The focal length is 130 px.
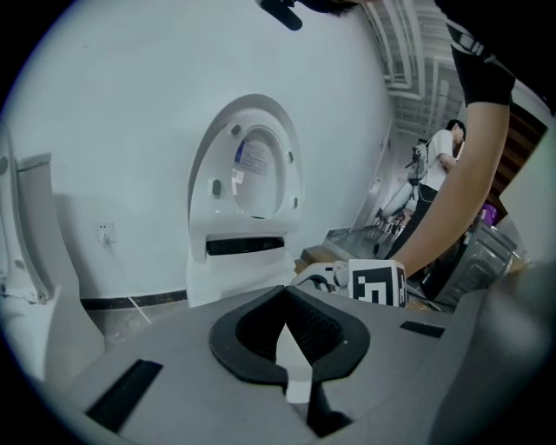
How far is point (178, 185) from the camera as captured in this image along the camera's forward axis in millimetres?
388

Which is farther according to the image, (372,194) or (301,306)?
(372,194)

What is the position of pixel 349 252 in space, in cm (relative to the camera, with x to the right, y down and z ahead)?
(73.9, 33.2, 130.2)

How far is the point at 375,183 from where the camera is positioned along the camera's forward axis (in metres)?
1.980

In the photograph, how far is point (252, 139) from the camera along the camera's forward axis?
41.0 cm

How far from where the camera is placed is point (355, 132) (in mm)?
957

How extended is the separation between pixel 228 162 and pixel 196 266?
0.298 meters

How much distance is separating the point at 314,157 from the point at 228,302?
34.35 inches

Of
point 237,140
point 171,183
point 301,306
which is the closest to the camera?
point 301,306

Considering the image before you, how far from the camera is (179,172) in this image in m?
0.372

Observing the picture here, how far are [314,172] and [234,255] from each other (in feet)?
2.368

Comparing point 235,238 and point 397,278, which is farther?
point 235,238

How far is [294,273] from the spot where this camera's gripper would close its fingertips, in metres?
0.472

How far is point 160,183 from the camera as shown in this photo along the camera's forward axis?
0.342m

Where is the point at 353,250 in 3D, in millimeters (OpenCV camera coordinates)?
(828, 334, 1382)

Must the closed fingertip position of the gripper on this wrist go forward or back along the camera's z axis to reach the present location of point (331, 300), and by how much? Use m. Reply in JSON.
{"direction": "back", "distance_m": 0.029}

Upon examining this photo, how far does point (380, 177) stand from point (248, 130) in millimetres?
2696

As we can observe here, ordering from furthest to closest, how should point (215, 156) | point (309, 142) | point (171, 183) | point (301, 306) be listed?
point (309, 142) > point (171, 183) > point (215, 156) > point (301, 306)

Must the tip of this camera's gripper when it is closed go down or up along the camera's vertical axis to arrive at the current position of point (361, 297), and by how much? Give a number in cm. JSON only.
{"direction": "down", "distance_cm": 3.9}

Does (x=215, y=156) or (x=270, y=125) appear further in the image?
(x=270, y=125)

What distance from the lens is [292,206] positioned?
1.610ft

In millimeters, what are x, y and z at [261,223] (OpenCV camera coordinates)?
(-61, 7, 416)

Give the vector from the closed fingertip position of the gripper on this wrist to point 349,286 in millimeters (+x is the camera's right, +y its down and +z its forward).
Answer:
(82, 32, 41)

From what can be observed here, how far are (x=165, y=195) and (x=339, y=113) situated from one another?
1.115 metres

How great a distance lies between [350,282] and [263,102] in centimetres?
58.2

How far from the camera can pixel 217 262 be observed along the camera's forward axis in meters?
0.346

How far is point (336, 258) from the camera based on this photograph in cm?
126.4
